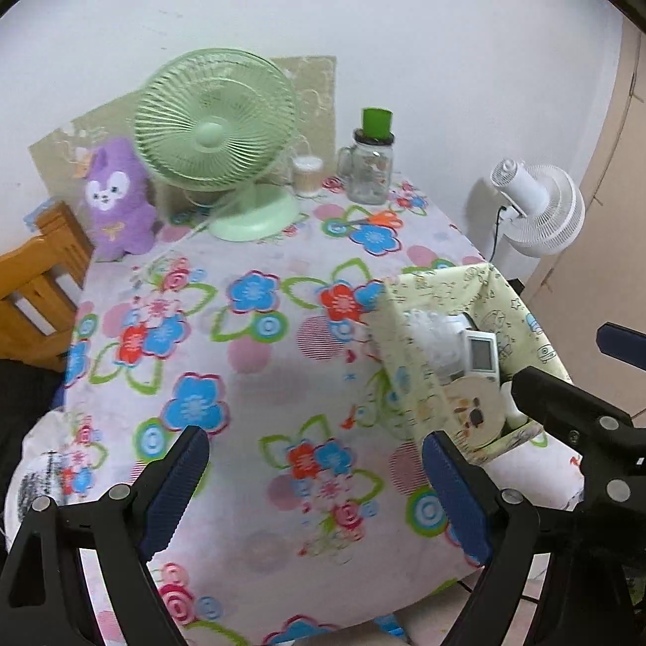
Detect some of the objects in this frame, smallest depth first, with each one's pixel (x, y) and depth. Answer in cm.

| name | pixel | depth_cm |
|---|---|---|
| green electric fan | [216, 120] | 26.7 |
| white digital device | [480, 356] | 29.7 |
| clear plastic bag | [437, 335] | 30.9 |
| floral storage box | [480, 291] | 33.5 |
| purple plush toy | [123, 219] | 42.3 |
| glass mason jar | [364, 167] | 46.9 |
| orange scissors | [387, 218] | 51.1 |
| small white fan | [547, 214] | 55.6 |

